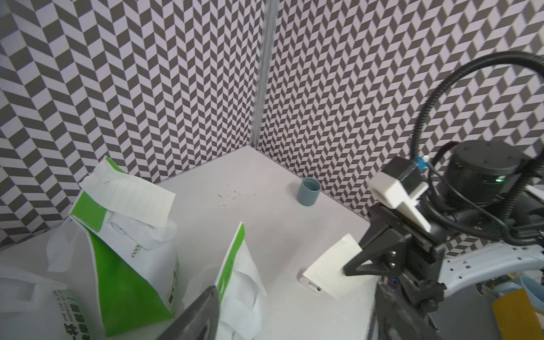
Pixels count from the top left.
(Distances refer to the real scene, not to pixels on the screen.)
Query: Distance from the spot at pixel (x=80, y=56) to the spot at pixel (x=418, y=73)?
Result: 0.768 m
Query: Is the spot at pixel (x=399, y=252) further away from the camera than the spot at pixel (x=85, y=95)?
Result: nope
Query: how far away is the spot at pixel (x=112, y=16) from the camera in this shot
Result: 0.367 m
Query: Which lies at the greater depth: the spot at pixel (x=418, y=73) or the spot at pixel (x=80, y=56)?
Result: the spot at pixel (x=418, y=73)
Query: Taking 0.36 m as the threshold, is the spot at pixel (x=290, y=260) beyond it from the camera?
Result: yep
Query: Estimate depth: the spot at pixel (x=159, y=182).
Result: 0.617 m
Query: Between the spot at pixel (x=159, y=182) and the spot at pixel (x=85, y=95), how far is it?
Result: 0.284 m
